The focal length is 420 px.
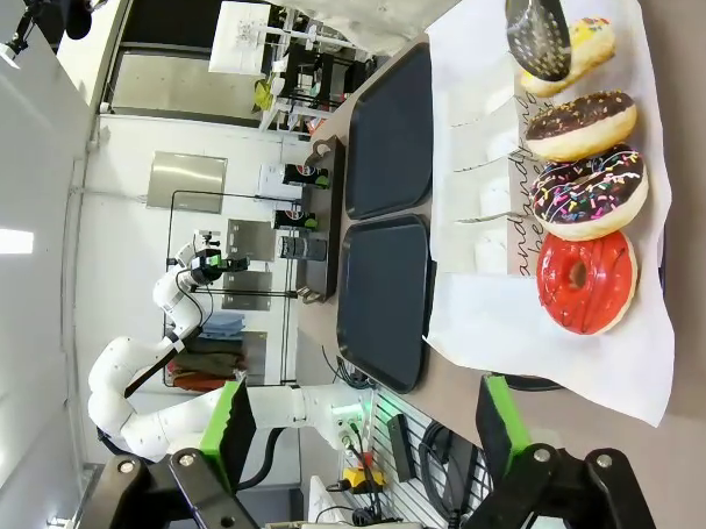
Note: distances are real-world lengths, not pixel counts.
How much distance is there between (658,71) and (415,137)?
1.344ft

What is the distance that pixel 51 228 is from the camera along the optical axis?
3434 mm

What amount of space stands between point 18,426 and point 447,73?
427.7 cm

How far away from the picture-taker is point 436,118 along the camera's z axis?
0.496m

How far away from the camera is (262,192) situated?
15.393ft

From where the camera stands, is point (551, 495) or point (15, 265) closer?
point (551, 495)

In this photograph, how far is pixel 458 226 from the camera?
0.446 meters

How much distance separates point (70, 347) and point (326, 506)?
414.1 cm

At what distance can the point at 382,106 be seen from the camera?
2.447 ft

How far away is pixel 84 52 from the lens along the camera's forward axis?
3401 millimetres

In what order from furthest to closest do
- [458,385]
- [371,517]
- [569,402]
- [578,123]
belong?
[371,517]
[458,385]
[569,402]
[578,123]

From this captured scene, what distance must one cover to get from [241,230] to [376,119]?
4.098 metres

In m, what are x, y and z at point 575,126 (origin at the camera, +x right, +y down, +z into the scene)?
(0.146, -0.091, 0.241)

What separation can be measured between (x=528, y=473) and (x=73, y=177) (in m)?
4.867

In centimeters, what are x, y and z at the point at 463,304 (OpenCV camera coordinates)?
(12.3, 4.4, 45.6)

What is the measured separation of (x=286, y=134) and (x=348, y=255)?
423.6 cm

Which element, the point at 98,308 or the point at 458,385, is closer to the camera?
the point at 458,385

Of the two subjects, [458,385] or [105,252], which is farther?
[105,252]

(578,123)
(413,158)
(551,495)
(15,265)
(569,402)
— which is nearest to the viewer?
(551,495)

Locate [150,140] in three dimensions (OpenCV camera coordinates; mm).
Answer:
(-2265, -1399, 4211)

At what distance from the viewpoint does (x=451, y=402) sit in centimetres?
49.7

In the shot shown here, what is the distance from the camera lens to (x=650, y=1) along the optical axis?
0.770ft

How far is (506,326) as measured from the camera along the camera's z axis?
1.308ft
